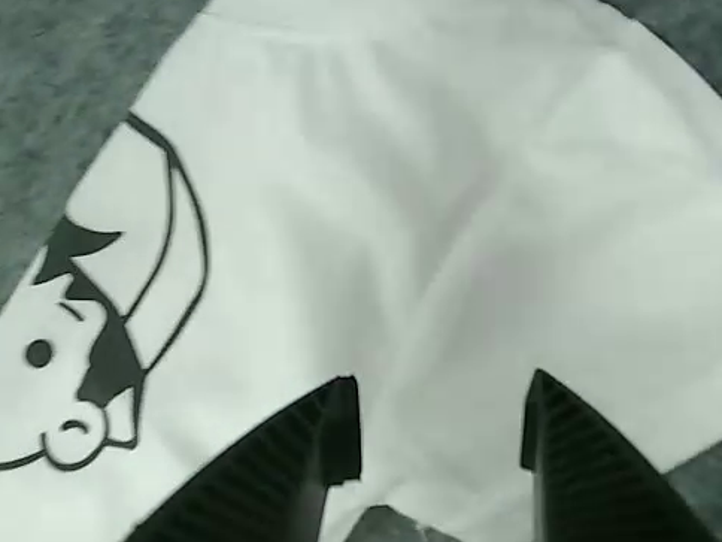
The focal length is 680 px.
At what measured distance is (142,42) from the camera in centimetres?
22.4

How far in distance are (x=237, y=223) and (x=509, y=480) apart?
0.103 m

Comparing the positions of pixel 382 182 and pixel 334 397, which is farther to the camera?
pixel 382 182

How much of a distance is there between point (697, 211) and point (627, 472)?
0.089m

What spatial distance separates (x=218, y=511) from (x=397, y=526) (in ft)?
0.327

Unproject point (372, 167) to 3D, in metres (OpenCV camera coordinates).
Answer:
(0.003, -0.028, 0.186)

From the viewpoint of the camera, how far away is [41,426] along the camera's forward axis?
0.694ft

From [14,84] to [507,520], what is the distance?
0.211m

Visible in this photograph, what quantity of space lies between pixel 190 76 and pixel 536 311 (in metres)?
0.123

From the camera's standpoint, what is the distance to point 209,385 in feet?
0.652

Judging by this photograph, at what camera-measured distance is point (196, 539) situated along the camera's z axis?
3.57 inches

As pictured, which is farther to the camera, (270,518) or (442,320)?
(442,320)

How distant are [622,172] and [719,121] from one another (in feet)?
0.081

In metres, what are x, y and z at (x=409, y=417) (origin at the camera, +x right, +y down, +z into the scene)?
(0.013, 0.039, 0.179)

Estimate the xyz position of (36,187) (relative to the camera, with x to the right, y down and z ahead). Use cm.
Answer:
(-10.8, -2.8, 23.2)

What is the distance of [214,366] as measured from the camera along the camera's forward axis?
19.9 cm

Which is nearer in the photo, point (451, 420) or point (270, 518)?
point (270, 518)

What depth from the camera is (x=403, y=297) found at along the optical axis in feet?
0.594

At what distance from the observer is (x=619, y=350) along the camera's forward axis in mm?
167

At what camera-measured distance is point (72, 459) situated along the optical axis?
8.21 inches

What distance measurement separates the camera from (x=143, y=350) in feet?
0.672
